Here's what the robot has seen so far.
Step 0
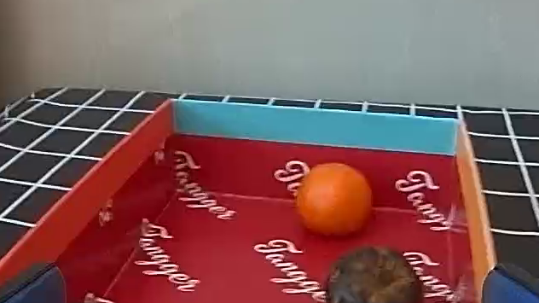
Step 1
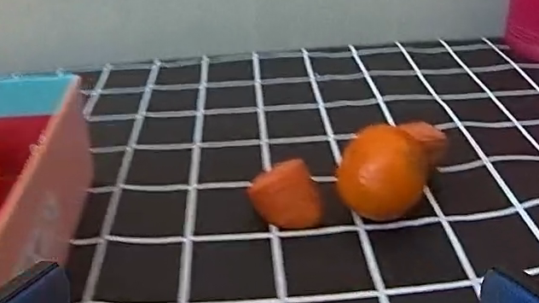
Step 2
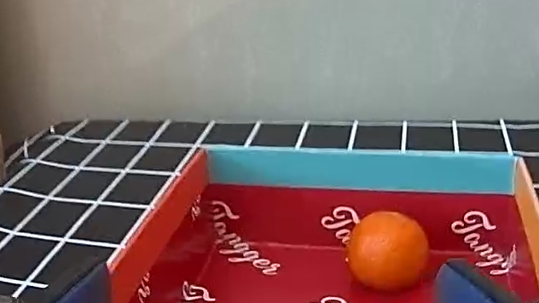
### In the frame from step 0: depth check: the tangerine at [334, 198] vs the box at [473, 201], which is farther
The tangerine.

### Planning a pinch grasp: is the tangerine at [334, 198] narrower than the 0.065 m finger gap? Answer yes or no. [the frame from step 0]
Yes.

